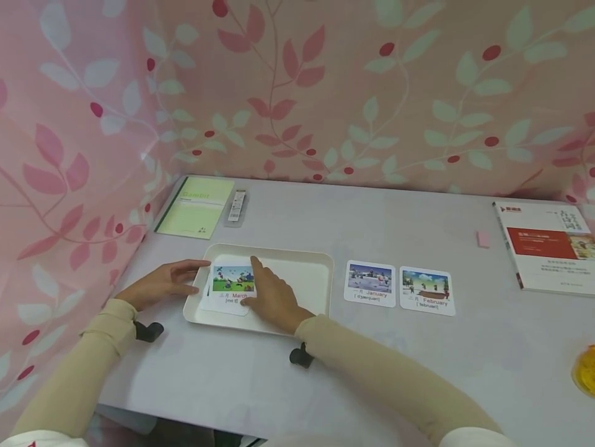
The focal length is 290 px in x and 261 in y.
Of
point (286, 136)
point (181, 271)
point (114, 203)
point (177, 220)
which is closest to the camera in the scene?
point (114, 203)

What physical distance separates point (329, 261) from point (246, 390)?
11.56 inches

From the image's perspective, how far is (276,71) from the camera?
0.534m

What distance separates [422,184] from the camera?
74.3cm

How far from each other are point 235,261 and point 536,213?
68.0 cm

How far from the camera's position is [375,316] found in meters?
0.552

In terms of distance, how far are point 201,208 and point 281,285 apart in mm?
343

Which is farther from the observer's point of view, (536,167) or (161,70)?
(536,167)

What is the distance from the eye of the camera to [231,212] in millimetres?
702

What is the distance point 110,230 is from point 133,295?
172 millimetres

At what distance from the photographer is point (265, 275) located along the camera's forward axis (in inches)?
20.61

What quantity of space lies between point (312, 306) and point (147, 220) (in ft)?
1.481

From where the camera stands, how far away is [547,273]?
583 millimetres

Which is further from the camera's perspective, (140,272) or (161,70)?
(140,272)

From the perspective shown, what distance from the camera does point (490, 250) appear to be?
628mm

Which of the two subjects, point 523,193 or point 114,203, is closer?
point 114,203

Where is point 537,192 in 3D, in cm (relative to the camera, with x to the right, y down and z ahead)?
(58.3, -8.2, 72.5)

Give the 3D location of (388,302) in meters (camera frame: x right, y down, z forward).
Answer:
(0.177, 0.170, 0.567)

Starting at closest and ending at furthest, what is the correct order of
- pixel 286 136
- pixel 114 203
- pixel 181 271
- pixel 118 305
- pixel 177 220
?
pixel 118 305, pixel 114 203, pixel 181 271, pixel 286 136, pixel 177 220

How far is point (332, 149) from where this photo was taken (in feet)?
2.252

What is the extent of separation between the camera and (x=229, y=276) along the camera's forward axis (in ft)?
1.897

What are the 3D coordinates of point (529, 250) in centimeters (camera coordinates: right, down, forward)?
(48.0, 6.1, 61.8)

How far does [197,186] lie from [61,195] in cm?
40.2
